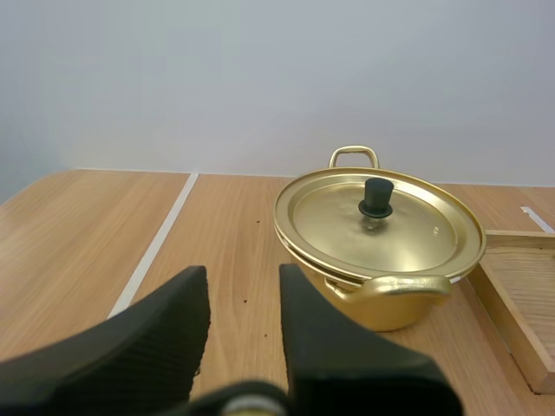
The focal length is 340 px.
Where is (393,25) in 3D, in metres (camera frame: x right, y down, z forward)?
(0.125, -0.208, 0.382)

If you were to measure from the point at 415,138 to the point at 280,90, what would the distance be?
19.3 centimetres

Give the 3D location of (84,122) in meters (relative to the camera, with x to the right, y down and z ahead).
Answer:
(-0.281, -0.120, 0.472)

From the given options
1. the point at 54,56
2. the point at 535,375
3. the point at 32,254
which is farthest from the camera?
the point at 54,56

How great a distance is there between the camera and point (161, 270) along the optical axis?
1.085ft

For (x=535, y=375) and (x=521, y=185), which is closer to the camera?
(x=535, y=375)

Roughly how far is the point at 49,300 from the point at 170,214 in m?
0.156

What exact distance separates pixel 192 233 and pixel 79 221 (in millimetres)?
142

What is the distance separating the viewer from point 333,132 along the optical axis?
1.495ft

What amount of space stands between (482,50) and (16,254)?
1.852ft

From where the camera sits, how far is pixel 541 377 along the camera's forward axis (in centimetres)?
22.6

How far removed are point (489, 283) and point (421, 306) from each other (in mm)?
96

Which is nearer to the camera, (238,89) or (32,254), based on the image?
(32,254)

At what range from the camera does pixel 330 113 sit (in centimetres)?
44.1

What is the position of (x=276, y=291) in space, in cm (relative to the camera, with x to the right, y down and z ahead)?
(-0.7, 7.7, 30.9)

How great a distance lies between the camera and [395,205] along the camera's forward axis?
0.979 feet

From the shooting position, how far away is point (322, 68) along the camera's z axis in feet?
1.349

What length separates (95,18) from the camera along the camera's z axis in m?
0.397

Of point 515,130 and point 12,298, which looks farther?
point 515,130

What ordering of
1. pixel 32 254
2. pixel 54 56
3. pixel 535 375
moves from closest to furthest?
pixel 535 375
pixel 32 254
pixel 54 56

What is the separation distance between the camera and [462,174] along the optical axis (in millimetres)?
479

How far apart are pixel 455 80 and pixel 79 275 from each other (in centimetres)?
47.4

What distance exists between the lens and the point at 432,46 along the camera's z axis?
15.43 inches
